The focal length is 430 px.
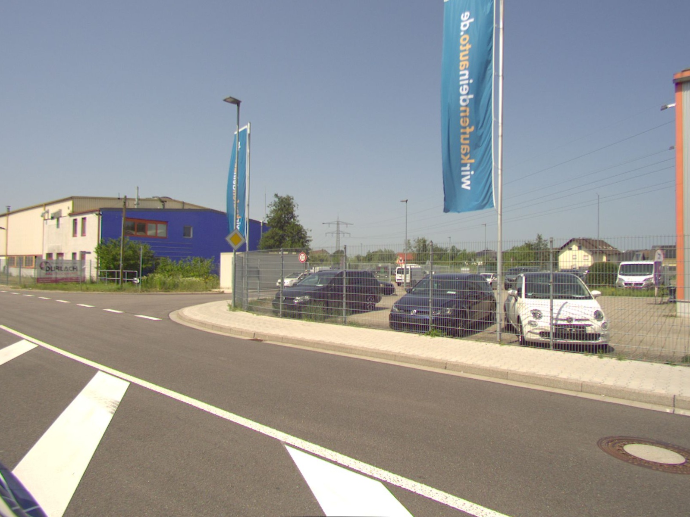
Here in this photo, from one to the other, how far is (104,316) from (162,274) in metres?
24.5

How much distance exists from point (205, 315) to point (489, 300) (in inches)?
376

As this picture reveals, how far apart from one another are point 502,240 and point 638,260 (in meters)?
24.7

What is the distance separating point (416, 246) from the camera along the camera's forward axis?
10030 millimetres

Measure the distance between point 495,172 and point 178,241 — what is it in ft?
127

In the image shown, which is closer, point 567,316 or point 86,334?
point 567,316

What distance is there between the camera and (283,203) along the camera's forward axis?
4805cm

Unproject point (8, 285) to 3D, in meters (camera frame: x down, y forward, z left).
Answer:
(2.12, 34.19, 27.05)

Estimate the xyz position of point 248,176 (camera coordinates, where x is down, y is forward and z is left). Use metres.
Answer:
(-3.48, 18.64, 4.19)

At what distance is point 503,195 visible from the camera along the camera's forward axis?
30.0 feet

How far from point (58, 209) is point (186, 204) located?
1292cm

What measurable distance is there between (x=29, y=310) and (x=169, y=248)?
26.8 metres

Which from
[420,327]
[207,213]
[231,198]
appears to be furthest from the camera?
[207,213]

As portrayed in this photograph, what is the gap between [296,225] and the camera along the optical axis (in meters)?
48.2

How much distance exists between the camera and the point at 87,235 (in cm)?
3891

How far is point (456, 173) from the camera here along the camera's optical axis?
9.62m

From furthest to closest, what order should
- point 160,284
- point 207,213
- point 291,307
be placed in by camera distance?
point 207,213
point 160,284
point 291,307

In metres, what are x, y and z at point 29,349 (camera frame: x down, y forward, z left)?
(1.65, 7.97, 5.90)

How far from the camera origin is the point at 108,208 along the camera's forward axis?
4450 cm

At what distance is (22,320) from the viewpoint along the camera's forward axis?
1259cm

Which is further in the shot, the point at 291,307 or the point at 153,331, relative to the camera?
the point at 291,307

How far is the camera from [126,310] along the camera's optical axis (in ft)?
55.9

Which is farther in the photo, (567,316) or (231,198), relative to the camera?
(231,198)
